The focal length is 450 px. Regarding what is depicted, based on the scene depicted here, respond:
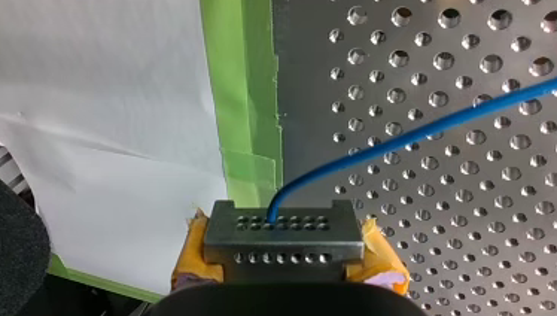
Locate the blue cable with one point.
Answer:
(435, 130)

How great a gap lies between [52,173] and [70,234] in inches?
3.30

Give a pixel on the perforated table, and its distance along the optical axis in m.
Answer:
(480, 227), 0.265 m

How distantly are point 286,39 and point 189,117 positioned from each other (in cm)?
9.5

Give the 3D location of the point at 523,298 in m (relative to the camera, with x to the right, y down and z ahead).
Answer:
(0.157, 0.091, 0.288)

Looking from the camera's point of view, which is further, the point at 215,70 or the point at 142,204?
the point at 142,204

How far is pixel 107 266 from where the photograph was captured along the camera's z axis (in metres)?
0.481

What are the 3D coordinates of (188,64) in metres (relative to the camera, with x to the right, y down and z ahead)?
(-0.054, -0.056, 0.270)

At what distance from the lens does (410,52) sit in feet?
0.705

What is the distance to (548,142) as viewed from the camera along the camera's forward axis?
21.9 centimetres

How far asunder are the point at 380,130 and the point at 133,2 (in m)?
0.158

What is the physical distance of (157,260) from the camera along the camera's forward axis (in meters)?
0.432

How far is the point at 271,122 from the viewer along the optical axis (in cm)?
27.1

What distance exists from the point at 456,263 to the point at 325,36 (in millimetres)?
171

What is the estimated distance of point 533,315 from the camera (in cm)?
29.4

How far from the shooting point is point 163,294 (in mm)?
473

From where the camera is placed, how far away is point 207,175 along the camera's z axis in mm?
325

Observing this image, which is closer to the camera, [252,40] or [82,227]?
[252,40]
